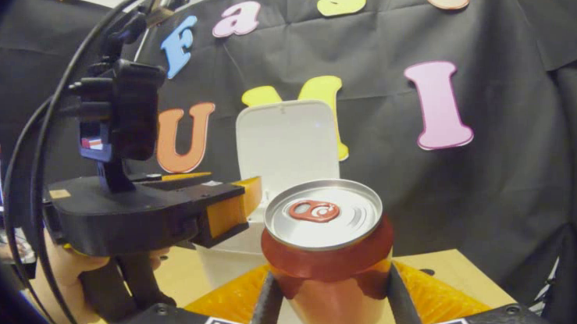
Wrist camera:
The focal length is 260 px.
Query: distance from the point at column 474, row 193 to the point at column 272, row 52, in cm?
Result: Approximately 87.8 cm
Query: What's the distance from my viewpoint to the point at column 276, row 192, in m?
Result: Approximately 0.470 m
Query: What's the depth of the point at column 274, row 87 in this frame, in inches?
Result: Approximately 32.8 in
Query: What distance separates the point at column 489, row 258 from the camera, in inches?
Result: Approximately 20.8 in
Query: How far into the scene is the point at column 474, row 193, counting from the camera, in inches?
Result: Approximately 22.3 in
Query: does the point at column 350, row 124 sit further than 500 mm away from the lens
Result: Yes
